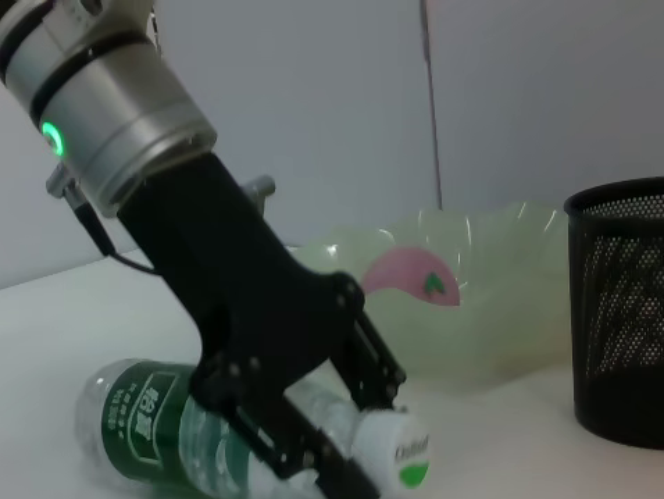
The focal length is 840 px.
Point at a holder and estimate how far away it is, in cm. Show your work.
Location: (621, 307)
Edge pixels: (613, 182), (613, 441)
Size in pixels = 441 - 182 = 259 px
Physical size ≈ 12.3 cm
Depth = focal length × physical size / size in pixels = 840 × 12.3 / 259 = 39.9 cm
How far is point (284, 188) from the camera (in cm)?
85.0
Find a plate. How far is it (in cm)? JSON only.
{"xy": [470, 307], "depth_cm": 44.7}
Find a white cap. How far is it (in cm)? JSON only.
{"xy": [393, 448], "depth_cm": 31.6}
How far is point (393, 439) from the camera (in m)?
0.316
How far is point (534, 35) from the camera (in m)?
0.568
